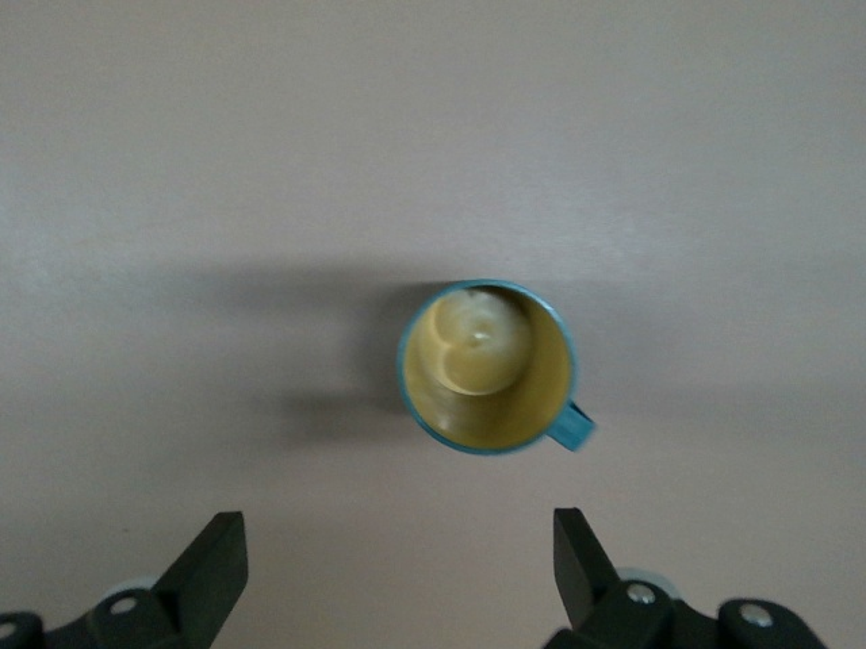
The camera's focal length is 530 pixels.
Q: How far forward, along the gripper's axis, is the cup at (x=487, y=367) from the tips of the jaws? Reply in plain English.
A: The approach depth from the fingertips to the cup at (x=487, y=367) is about 17.3 centimetres.
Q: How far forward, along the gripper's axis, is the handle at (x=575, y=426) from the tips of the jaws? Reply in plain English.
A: The approach depth from the fingertips to the handle at (x=575, y=426) is about 10.2 centimetres.
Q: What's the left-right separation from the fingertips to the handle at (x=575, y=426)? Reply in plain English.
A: Taken left-right from the claw, the handle at (x=575, y=426) is located 8.3 centimetres to the right.
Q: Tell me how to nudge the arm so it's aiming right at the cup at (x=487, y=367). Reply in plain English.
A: To aim the arm at the cup at (x=487, y=367), jog it 4.5 centimetres to the right and 1.4 centimetres up.
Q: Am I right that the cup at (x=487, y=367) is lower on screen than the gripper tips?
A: No.
